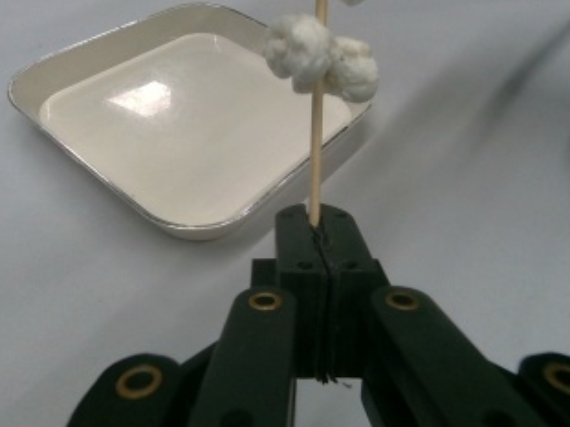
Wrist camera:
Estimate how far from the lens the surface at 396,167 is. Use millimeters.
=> 213 mm
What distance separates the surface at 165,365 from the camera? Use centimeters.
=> 6.0 cm
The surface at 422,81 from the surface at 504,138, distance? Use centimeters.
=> 6.5 cm
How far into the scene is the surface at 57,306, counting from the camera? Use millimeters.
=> 144 mm
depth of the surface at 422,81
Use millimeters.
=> 269 mm
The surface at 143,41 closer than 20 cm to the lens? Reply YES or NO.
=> NO
